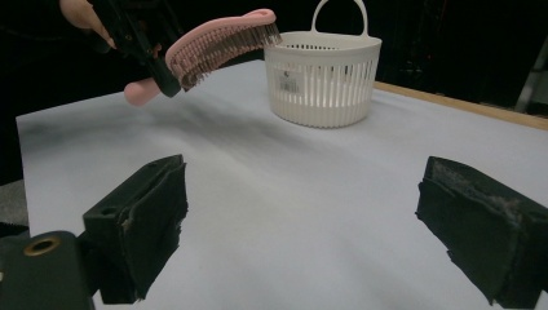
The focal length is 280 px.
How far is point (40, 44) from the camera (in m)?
0.330
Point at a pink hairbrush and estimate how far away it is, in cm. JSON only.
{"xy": [226, 36], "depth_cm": 24.1}
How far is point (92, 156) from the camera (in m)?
0.338
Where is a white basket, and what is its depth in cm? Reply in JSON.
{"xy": [321, 63], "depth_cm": 32.1}
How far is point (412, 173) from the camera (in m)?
0.279
